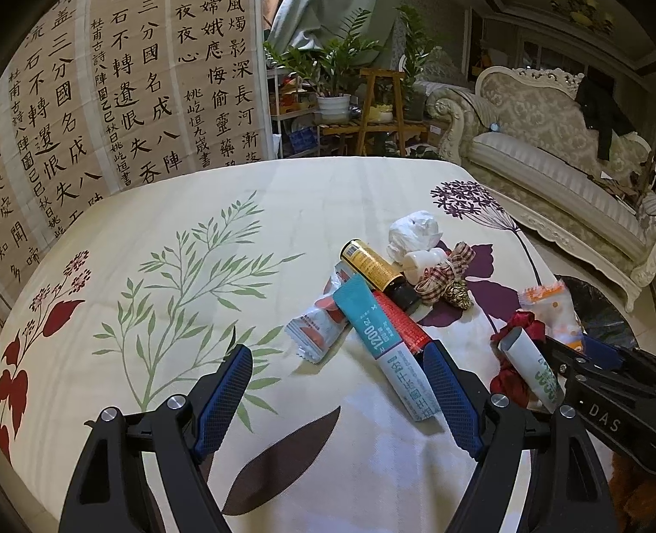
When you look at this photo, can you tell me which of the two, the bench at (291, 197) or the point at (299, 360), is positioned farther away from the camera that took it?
the bench at (291, 197)
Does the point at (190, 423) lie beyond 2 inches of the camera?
yes
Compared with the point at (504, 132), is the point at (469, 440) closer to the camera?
yes
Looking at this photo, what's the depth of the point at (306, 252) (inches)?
approx. 9.2 inches
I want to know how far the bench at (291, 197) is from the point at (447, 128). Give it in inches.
approx. 58.6 inches
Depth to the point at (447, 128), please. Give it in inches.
approx. 52.4 inches
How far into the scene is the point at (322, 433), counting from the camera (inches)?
approx. 4.9 inches
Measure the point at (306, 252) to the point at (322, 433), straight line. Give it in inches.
approx. 6.0 inches
